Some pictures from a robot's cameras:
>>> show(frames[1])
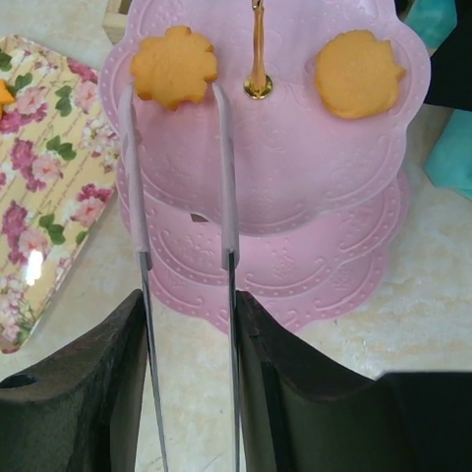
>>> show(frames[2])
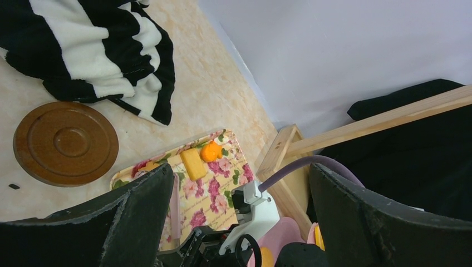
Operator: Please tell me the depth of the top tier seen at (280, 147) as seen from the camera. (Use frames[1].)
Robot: 20.8 cm
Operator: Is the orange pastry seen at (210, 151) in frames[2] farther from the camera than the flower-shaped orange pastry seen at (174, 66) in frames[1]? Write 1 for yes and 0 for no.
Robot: 1
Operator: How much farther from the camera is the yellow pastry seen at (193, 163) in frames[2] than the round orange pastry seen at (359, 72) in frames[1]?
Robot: 23.7 cm
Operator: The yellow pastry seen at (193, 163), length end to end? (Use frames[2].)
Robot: 5.6 cm
